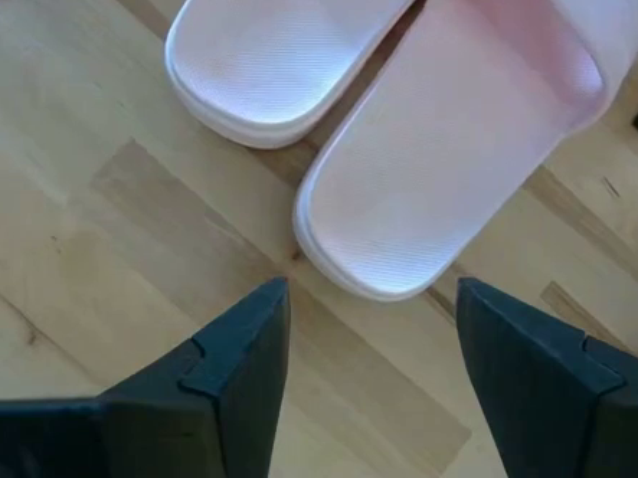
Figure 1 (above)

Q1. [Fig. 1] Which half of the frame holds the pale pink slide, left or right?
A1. right

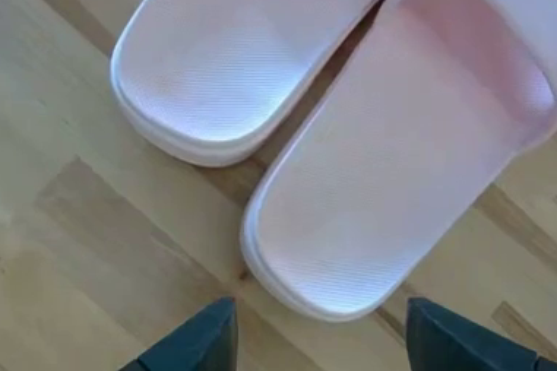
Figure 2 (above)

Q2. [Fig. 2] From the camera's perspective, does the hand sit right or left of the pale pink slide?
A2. left

